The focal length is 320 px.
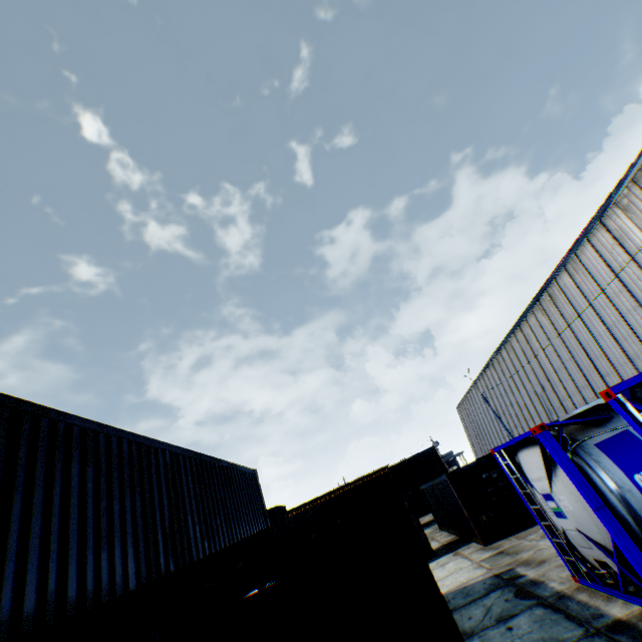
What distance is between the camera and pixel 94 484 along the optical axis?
17.4 feet

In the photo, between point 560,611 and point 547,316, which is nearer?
point 560,611

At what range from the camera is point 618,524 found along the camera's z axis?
5387 millimetres

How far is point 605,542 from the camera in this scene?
19.1 ft

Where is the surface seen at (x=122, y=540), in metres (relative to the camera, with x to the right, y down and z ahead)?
(-3.33, 3.68, 5.39)

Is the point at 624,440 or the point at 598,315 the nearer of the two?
the point at 624,440

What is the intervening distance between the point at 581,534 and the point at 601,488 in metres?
1.35

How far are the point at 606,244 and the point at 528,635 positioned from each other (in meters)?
21.1

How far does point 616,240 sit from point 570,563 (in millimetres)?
18608

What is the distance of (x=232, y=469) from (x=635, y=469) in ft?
34.2

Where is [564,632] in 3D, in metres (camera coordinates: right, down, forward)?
(4.29, 5.50, 5.66)

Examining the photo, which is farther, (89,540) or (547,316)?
(547,316)

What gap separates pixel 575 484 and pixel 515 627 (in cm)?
345

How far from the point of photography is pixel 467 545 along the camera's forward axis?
15.2m

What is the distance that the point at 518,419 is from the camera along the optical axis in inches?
1342

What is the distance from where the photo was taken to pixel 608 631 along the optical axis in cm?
518

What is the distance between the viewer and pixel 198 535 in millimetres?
7504

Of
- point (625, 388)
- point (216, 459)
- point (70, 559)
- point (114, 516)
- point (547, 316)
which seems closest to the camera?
point (625, 388)

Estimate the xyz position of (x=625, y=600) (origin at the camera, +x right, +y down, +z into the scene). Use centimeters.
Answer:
(546, 501, 576)

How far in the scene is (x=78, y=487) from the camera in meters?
4.97

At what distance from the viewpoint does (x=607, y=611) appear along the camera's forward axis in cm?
569

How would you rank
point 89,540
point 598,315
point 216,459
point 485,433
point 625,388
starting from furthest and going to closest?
point 485,433
point 598,315
point 216,459
point 89,540
point 625,388

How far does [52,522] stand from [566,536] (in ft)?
31.0
